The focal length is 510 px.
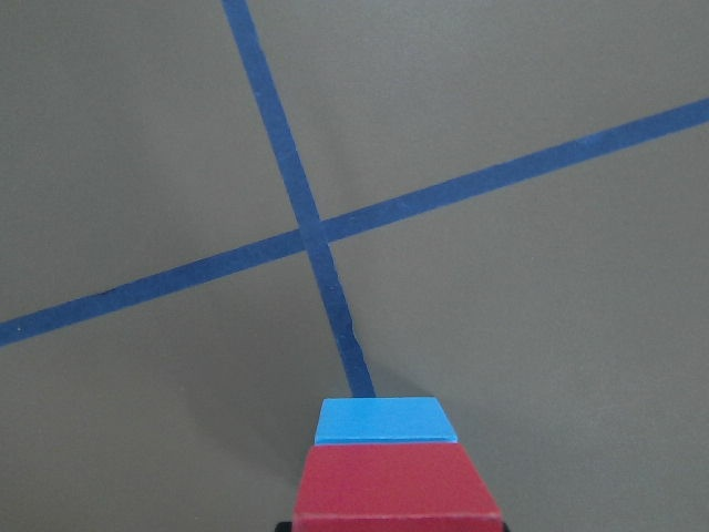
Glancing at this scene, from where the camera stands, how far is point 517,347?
22.5 centimetres

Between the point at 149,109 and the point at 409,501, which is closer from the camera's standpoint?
the point at 409,501

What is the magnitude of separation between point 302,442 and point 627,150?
190mm

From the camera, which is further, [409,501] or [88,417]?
[88,417]

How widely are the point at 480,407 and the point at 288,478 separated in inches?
3.55

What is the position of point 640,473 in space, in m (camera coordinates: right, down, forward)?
(0.127, 0.091, 0.227)

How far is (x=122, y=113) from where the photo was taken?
0.22m

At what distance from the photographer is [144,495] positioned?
22.8cm

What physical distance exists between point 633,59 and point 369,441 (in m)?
0.19

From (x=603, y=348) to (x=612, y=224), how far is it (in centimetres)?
5.4

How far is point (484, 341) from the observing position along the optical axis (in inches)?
8.86

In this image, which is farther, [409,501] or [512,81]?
[512,81]

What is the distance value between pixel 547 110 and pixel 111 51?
0.624 feet

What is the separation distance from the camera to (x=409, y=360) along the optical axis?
225 millimetres

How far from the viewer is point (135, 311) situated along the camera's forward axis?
8.88 inches

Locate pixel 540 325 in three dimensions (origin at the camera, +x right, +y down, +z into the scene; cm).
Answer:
(8.1, 2.5, 22.5)

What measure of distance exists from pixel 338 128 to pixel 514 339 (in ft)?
0.39

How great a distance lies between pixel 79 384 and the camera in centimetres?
22.7

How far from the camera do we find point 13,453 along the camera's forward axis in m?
0.23

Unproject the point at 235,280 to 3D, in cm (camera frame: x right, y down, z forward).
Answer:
(-5.2, 0.5, 22.5)

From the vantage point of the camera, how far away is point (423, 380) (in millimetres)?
226
